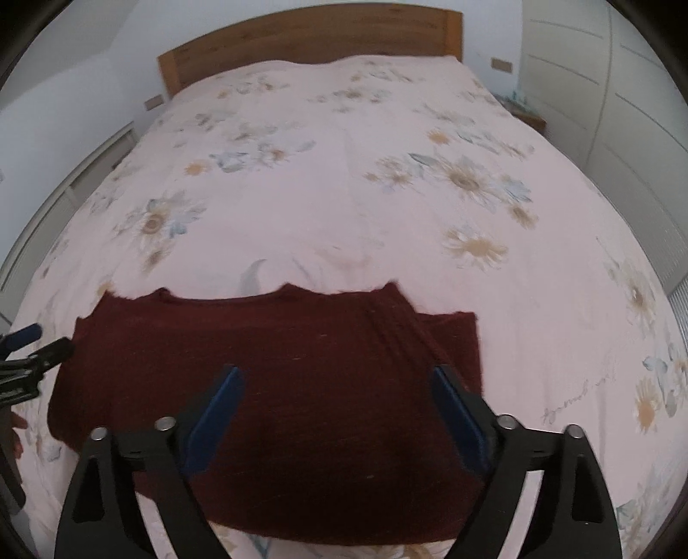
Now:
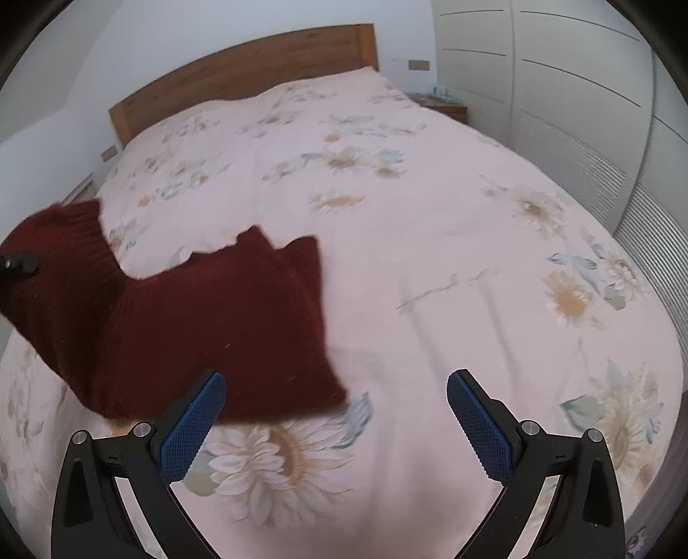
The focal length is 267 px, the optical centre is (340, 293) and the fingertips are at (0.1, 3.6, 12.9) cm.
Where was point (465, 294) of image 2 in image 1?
[589, 403]
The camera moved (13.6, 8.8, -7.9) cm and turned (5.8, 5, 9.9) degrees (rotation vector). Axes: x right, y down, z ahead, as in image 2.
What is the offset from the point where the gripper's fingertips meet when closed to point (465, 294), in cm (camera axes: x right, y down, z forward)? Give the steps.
In image 1: (589, 403)
Lens distortion: too large to triangulate
Depth ≈ 25.5 cm
Right of the camera ≈ 12.9 cm
Down from the camera ≈ 0.1 cm
Offset = (right, down, depth) - fingertips = (12.9, 0.1, 25.5) - (0.1, 3.6, 12.9) = (12.8, -3.5, 12.6) cm
Would the fingertips close on that exact spot? no
